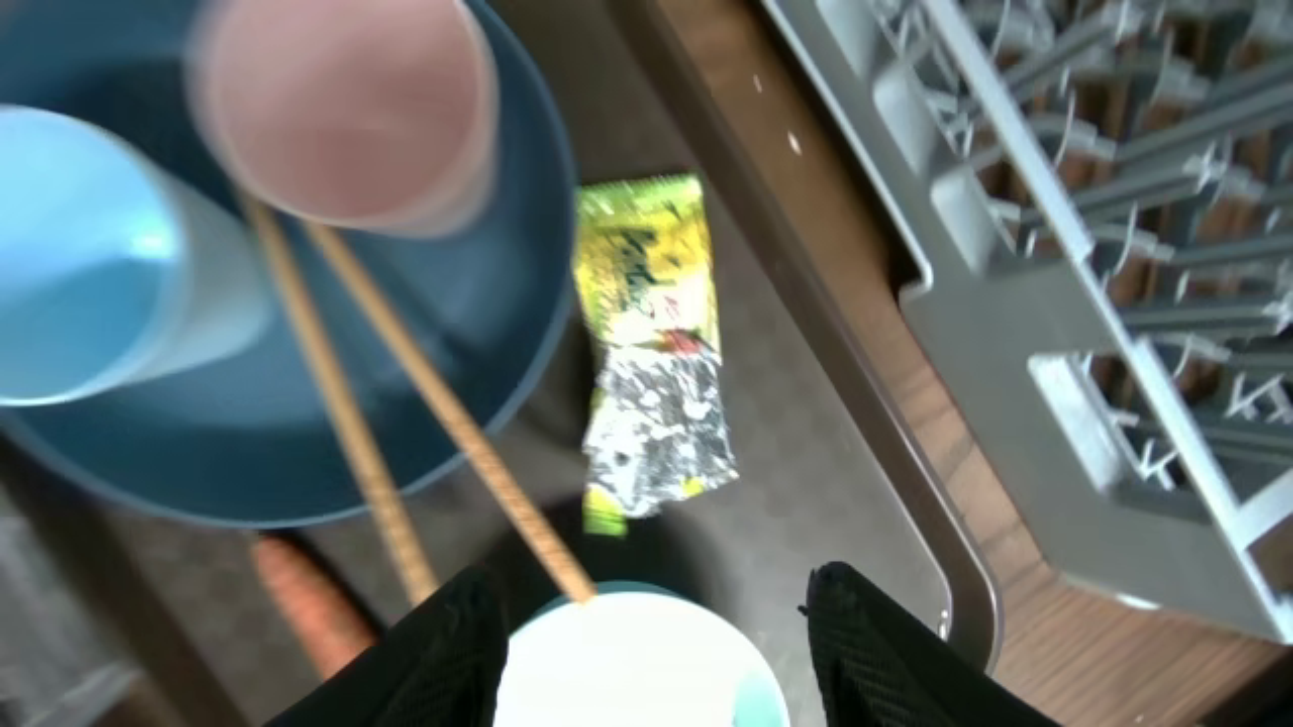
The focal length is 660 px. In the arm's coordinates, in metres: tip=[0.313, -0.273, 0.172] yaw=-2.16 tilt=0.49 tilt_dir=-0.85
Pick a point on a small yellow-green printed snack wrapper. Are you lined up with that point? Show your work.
Small yellow-green printed snack wrapper: at (657, 447)
Where the gripper would land: (599, 473)
Error right in the image ≈ 0.025 m
Error up in the image ≈ 0.004 m
Image right, in the arm's axes = (cos(yaw), sin(yaw)) = (cos(-2.16), sin(-2.16)) = (-0.556, -0.831)
Image up, in the arm's axes = (-sin(yaw), cos(yaw)) = (0.831, -0.556)
Move = error right × image right + error up × image up = 0.025 × (-0.556, -0.831) + 0.004 × (0.831, -0.556) = (-0.011, -0.023) m
Target = tip + move = (0.313, -0.273) + (-0.011, -0.023) = (0.302, -0.296) m
Length of the move = √((-0.011)² + (-0.023)²) = 0.025 m
Lined up (within 0.02 m)? 0.025 ≥ 0.02, so no
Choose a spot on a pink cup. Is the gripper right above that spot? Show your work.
Pink cup: at (344, 83)
Where the gripper would land: (599, 473)
Error right in the image ≈ -0.073 m
Error up in the image ≈ 0.110 m
Image right, in the arm's axes = (cos(yaw), sin(yaw)) = (cos(-2.16), sin(-2.16)) = (-0.556, -0.831)
Image up, in the arm's axes = (-sin(yaw), cos(yaw)) = (0.831, -0.556)
Move = error right × image right + error up × image up = -0.073 × (-0.556, -0.831) + 0.110 × (0.831, -0.556) = (0.132, 0.000) m
Target = tip + move = (0.313, -0.273) + (0.132, 0.000) = (0.445, -0.273) m
Length of the move = √(0.132² + 0.000²) = 0.132 m
Lined up (within 0.02 m)? 0.132 ≥ 0.02, so no
